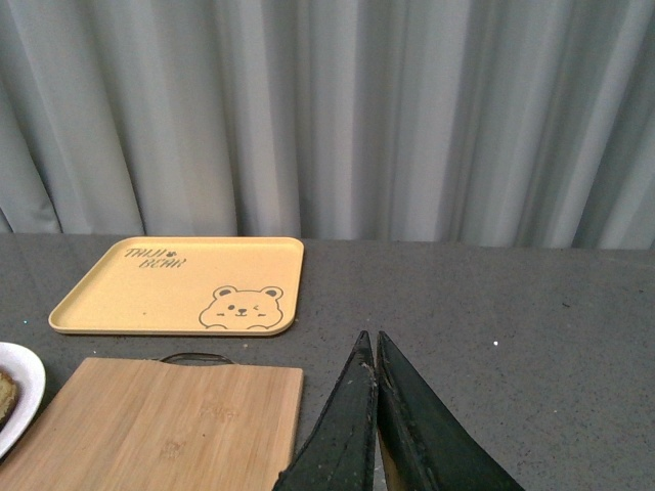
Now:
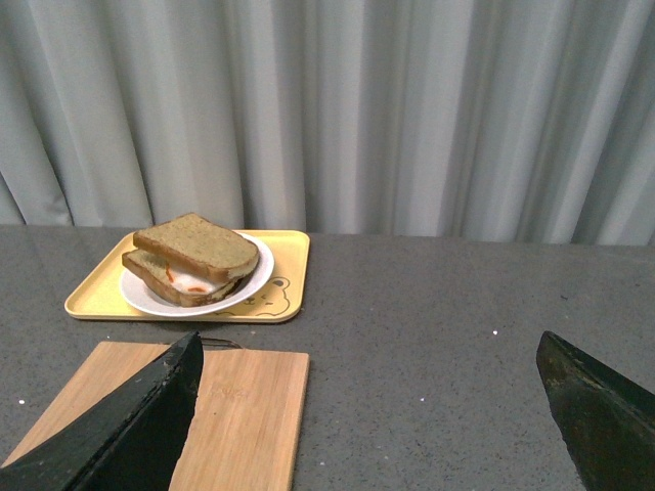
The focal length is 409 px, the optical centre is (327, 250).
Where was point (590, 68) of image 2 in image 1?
[590, 68]
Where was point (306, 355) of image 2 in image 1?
[300, 370]
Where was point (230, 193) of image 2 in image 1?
[222, 199]
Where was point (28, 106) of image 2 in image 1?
[11, 111]
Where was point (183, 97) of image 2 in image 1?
[172, 101]
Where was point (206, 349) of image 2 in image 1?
[196, 364]
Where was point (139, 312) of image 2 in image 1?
[127, 326]
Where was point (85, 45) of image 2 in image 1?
[69, 48]
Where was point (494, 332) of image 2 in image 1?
[495, 343]
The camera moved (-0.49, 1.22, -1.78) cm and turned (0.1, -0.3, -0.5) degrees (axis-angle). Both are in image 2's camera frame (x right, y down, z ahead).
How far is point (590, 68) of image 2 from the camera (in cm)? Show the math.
Same point in image 1: (590, 68)
Lens distortion: small
Corrected for the turn = (590, 68) rotated by (-0.1, 0.3, 0.5) degrees = (594, 71)
Disparity in x = 594 - 590 = 4 px, too small to triangulate
Depth ≈ 58.6 cm
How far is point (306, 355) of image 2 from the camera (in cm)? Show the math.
Same point in image 1: (300, 370)
Lens distortion: small
Corrected for the turn = (300, 370) rotated by (-0.1, 0.3, 0.5) degrees = (301, 371)
Disparity in y = 371 - 355 = 16 px
Pixels from centre = 371 - 250 = 121 px
Depth = (focal length * move down - pixels from centre * move ahead) / disparity = (409 * 1.22 - 121 * (-1.78)) / 16 = (498.98 - (-215.38)) / 16 = 714.36 / 16 = 44.6 cm
